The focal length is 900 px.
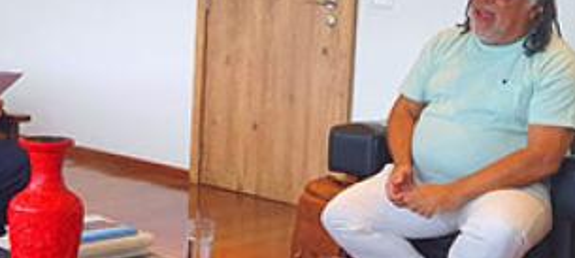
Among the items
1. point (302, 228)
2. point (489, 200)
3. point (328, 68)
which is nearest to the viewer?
point (489, 200)

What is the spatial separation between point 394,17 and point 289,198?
0.98m

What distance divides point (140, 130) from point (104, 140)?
323mm

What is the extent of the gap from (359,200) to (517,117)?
457mm

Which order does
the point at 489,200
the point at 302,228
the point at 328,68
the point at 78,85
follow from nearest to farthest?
1. the point at 489,200
2. the point at 302,228
3. the point at 328,68
4. the point at 78,85

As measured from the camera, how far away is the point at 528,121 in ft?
7.75

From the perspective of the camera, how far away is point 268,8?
4.17 meters

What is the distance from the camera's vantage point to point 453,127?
2.44 meters

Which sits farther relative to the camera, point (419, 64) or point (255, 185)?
point (255, 185)

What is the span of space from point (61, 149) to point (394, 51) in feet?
8.30

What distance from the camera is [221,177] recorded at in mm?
4450

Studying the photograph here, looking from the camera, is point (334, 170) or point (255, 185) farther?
point (255, 185)

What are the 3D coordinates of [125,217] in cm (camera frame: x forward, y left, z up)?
(370, 67, -37)

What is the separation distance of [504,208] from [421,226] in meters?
0.25

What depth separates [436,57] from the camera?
2.57 metres

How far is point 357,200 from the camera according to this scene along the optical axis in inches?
97.1

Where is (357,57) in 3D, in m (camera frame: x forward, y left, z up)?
(3.89, -0.29, 0.31)

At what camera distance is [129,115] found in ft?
16.0

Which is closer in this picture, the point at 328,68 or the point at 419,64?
the point at 419,64

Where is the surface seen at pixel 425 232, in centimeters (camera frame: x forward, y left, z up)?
(240, -35, -27)

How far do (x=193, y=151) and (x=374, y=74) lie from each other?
1.14 metres

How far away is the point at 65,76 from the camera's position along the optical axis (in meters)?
5.28

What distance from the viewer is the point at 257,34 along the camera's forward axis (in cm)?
424
